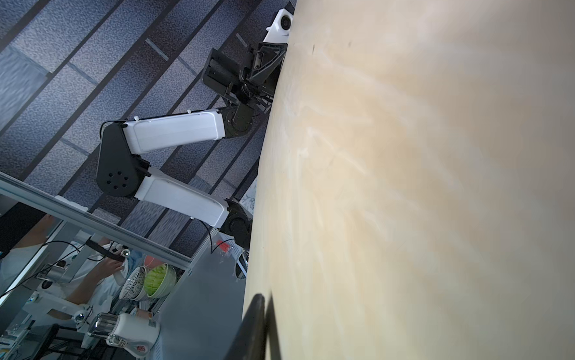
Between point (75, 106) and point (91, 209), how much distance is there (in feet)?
0.929

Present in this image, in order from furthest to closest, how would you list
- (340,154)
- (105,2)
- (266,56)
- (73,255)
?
(73,255), (105,2), (266,56), (340,154)

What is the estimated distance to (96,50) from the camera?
1.926ft

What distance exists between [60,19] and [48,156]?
1.086 feet

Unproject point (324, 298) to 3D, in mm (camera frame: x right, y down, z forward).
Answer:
(11, 32, 63)

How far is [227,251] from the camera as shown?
0.699m

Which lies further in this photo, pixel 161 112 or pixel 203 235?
pixel 203 235

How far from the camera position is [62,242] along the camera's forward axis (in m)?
0.706

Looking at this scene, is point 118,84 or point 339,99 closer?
point 339,99

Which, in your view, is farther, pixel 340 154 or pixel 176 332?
pixel 176 332

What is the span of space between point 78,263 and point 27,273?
115mm

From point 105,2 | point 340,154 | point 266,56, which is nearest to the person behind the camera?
point 340,154

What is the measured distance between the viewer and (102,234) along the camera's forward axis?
2.223ft

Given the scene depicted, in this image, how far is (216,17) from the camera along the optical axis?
72.1 cm

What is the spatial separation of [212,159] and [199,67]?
298mm

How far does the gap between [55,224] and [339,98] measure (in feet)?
3.240

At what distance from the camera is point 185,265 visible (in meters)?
0.831

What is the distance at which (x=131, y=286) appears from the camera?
0.829m

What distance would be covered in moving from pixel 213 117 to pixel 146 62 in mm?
396

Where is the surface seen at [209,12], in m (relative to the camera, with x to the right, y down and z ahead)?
(-0.254, -0.510, 0.704)

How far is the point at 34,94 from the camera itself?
0.546 meters

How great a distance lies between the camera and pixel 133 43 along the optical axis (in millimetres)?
623

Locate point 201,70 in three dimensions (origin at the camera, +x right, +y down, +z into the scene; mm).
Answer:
(-292, -344, 733)
